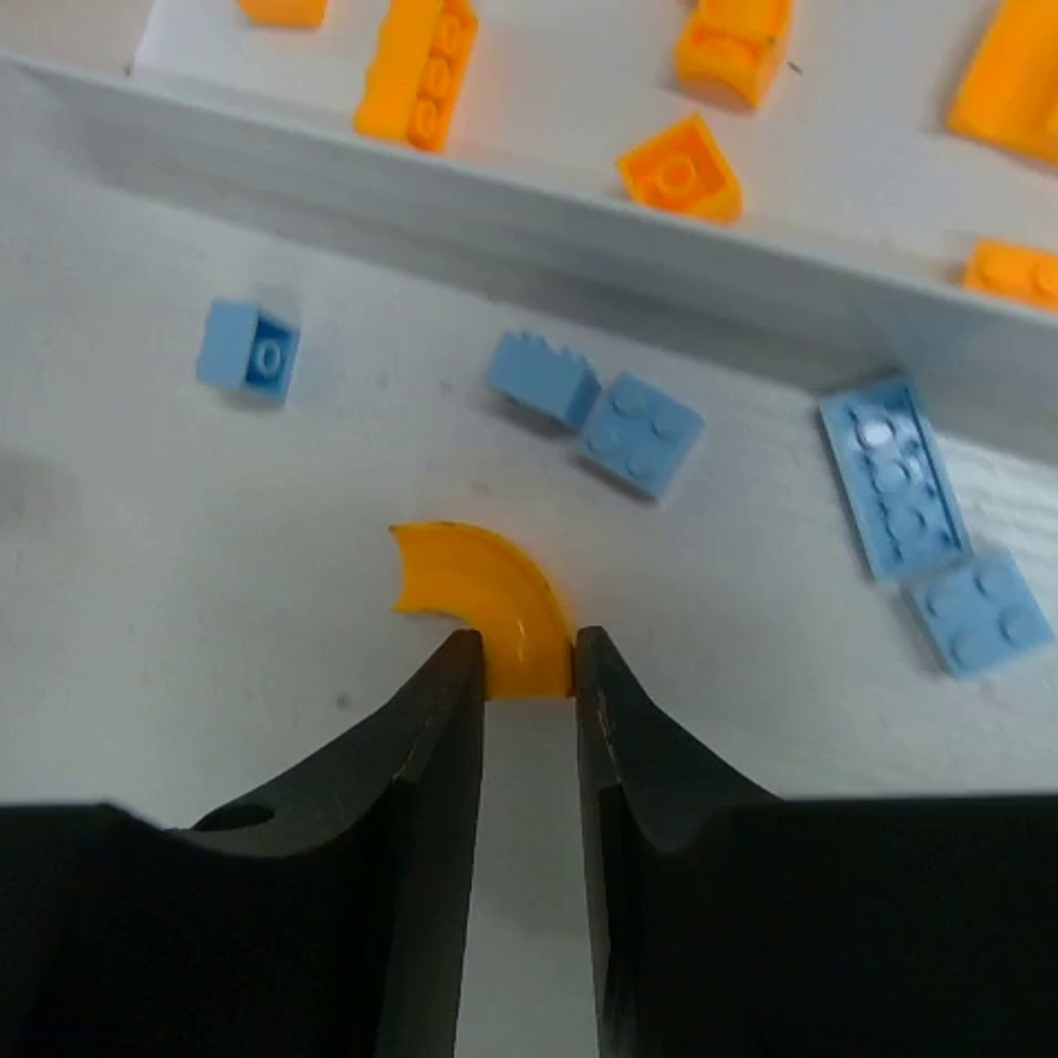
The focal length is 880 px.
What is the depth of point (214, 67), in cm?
17.9
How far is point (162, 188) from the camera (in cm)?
18.2
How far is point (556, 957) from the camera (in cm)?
15.5
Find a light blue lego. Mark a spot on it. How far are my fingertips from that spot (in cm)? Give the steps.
Where the fingertips would meet: pixel (531, 648), depth ≈ 14.9 cm
Light blue lego: pixel (902, 501), depth ≈ 14.3 cm
Forward = object depth − fingertip depth = 14.3 − 14.9 = -0.6 cm
Right of the fingertips ≈ 6.1 cm
Down from the fingertips ≈ -2.5 cm
Straight-line distance = √(forward² + right² + down²) = √((-0.6)² + 6.1² + (-2.5)²) = 6.6 cm
